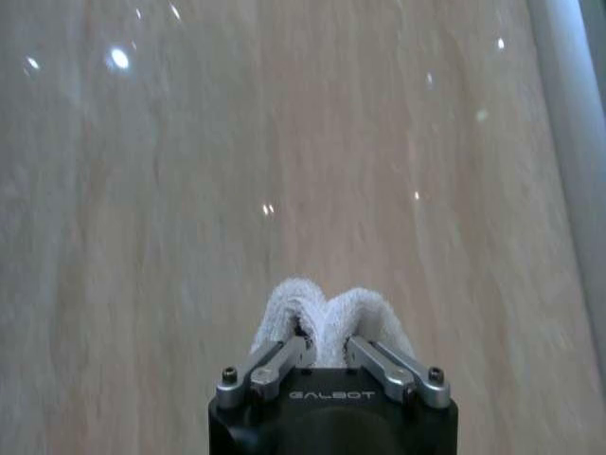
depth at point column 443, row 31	29.6 cm.
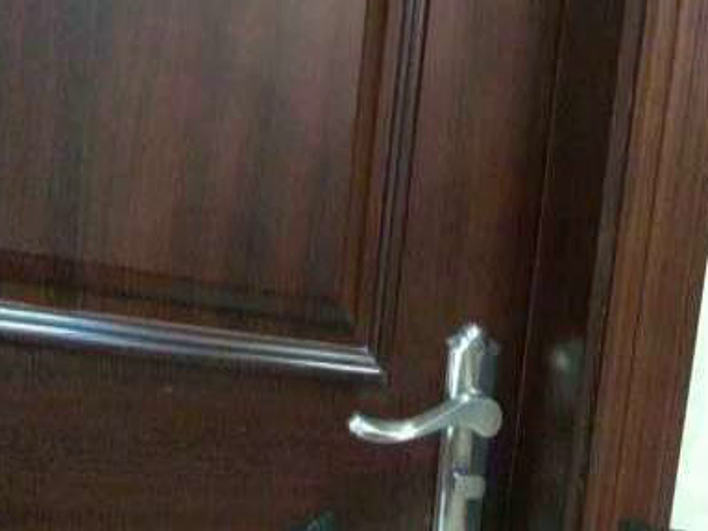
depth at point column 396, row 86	47.5 cm.
